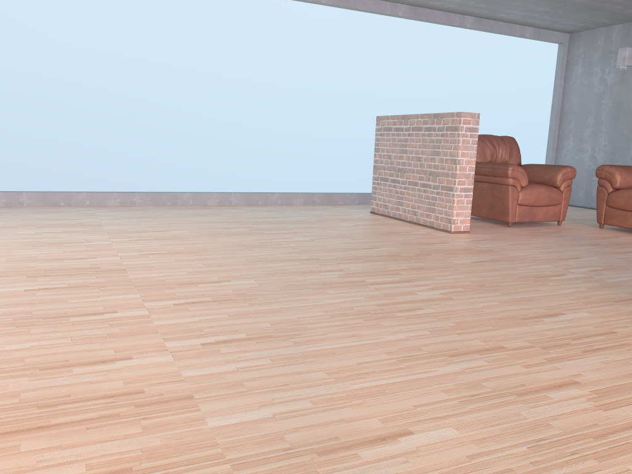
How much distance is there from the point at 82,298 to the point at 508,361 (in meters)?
1.82

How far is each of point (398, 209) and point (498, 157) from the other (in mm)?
1392

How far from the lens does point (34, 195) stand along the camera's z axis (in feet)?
17.9

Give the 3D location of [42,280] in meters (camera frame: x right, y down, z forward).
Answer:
(-1.36, 0.21, 2.76)

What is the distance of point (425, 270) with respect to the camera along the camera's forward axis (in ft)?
11.0

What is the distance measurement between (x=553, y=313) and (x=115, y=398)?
1.97 meters

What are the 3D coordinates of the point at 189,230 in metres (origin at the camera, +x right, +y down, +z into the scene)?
(-1.01, -0.05, 4.43)

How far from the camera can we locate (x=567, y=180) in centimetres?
573

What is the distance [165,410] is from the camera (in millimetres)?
1497

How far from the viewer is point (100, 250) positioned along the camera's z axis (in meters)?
3.54

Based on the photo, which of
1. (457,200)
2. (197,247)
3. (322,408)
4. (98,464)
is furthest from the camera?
(457,200)

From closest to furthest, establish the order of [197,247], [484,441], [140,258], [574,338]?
1. [484,441]
2. [574,338]
3. [140,258]
4. [197,247]

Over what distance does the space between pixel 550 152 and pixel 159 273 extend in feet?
23.0

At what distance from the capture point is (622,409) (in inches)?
64.1

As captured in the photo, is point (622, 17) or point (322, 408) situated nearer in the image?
point (322, 408)

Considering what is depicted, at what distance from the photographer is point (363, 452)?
1336mm

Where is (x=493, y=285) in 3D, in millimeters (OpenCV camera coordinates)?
(982, 270, 3064)

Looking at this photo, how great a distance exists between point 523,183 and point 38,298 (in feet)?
14.8

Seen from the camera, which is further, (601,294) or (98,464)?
(601,294)

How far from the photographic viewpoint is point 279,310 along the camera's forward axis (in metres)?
2.43

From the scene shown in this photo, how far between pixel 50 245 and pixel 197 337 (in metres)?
2.06

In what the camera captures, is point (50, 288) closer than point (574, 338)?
No

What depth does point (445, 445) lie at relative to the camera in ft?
4.54
